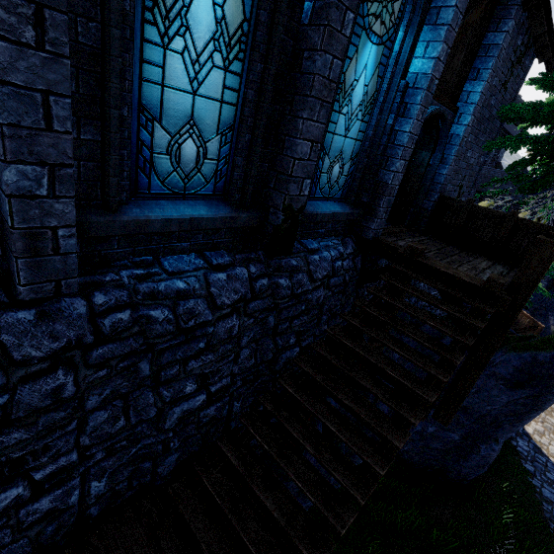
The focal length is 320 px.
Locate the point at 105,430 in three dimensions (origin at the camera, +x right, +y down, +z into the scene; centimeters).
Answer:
(-191, 170, 353)

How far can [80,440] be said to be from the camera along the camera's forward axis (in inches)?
132

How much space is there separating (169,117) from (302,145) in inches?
66.0

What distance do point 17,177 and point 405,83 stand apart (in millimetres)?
6101

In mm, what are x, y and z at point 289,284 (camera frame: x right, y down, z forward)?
(202, 122, 5027)

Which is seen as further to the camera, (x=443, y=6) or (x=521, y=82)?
(x=521, y=82)

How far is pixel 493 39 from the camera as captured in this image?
7165mm

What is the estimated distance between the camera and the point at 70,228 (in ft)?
8.59

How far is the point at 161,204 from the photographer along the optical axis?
3.56 metres

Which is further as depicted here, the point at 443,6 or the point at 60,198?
the point at 443,6

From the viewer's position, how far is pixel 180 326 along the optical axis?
3722mm

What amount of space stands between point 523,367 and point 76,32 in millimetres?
10730

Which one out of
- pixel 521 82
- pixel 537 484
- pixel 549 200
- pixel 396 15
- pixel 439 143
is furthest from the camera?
pixel 537 484

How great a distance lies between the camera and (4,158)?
2.14 metres

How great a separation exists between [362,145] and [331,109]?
5.07 ft

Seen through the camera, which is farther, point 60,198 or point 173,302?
point 173,302

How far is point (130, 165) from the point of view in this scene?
10.5 feet

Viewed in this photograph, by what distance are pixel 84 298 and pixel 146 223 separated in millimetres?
962

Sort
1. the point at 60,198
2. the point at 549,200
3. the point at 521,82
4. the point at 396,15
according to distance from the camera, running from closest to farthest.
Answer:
the point at 60,198
the point at 396,15
the point at 549,200
the point at 521,82

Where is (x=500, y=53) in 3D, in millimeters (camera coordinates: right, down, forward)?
(5151, -5158, 7248)

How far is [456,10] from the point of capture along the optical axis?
519cm

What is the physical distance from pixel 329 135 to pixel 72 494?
19.1ft

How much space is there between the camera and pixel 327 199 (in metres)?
5.91
